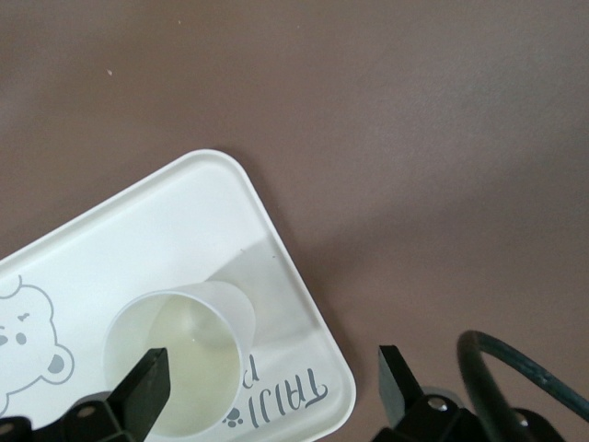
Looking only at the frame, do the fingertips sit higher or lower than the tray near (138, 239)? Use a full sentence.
In the frame, the fingertips appear lower than the tray near (138, 239).
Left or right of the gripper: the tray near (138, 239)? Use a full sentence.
Relative to the gripper, the tray near (138, 239) is on the left.
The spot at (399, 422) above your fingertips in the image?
No.
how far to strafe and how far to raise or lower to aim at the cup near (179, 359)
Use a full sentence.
For a straight-on approach to the cup near (179, 359), shift the end effector 2.7 inches left and 1.6 inches down.
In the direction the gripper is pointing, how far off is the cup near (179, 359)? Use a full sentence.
In the gripper's forward direction, the gap from the tips to the cup near (179, 359) measures 2.8 inches.
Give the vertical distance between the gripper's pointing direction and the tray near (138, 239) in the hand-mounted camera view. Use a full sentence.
In the end effector frame, the vertical misalignment between the approach axis and the tray near (138, 239) is 1.4 inches up.
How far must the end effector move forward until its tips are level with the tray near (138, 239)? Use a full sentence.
Projected onto the approach axis, the distance from the fingertips to the tray near (138, 239) comes to 4.3 inches.
